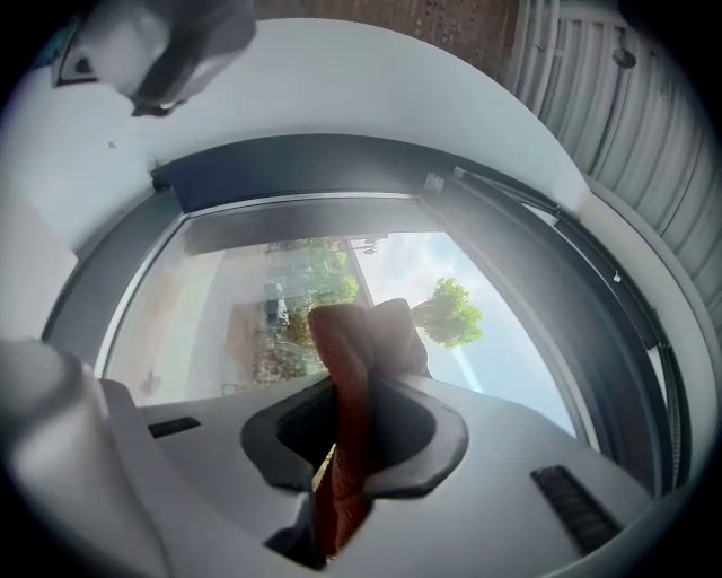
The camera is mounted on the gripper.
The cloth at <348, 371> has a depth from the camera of 9.1 centimetres.
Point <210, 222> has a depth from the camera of 30.3 centimetres.
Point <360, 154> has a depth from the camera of 31.0 centimetres.
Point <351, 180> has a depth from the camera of 34.5 centimetres.
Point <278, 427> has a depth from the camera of 4.6 centimetres.
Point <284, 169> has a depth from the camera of 29.5 centimetres.
